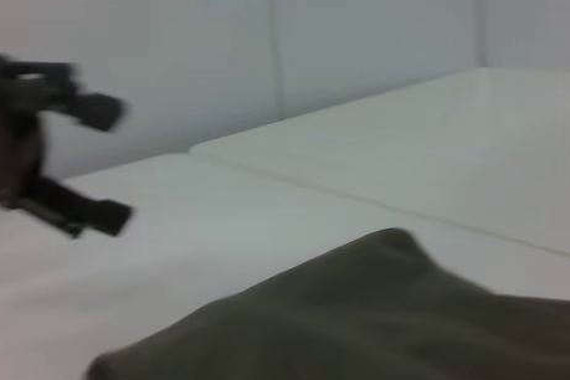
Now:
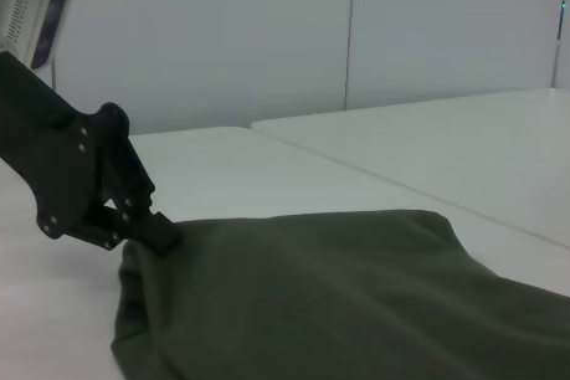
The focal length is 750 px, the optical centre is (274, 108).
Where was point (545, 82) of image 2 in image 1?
[471, 62]
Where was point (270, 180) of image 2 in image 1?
[206, 208]
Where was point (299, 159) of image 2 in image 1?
[236, 181]
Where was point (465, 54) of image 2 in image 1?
[392, 46]
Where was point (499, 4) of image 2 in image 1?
out of view
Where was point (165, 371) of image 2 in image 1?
out of view
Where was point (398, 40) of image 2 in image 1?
[324, 43]
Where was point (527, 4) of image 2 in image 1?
out of view
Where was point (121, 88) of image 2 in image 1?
[51, 134]
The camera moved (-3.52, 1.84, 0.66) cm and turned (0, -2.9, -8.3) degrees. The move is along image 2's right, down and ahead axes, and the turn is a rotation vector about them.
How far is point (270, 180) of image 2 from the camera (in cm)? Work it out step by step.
Same point in image 1: (206, 208)
Lens distortion: small
With the camera's turn undone = (206, 208) rotated by (0, 2.9, 8.3) degrees = (230, 200)
Shift in x = 230 - 270 = -40 px
Pixels from centre = 230 - 274 = -44 px
Depth = (focal length × move right - pixels from centre × move ahead) / shift = (750 × (-3.52) - (-44) × 0.66) / (-40) = (-2640 - (-29.04)) / (-40) = -2610.96 / (-40) = 65.3 cm
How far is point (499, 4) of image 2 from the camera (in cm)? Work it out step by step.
Same point in image 1: out of view, so can't triangulate
Depth ≈ 110.6 cm
